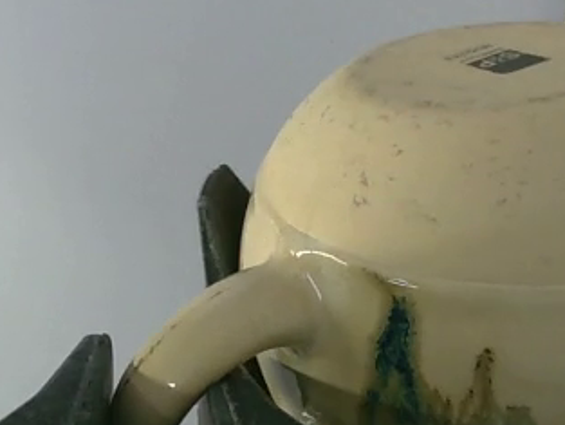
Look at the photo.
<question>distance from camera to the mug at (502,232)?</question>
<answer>around 11.5 cm</answer>
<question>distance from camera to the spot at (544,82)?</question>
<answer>around 12.9 cm</answer>
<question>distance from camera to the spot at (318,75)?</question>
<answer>around 61.6 cm</answer>
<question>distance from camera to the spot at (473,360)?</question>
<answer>around 11.7 cm</answer>
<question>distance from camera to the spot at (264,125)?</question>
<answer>around 61.2 cm</answer>
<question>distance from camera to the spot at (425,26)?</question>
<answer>around 62.5 cm</answer>
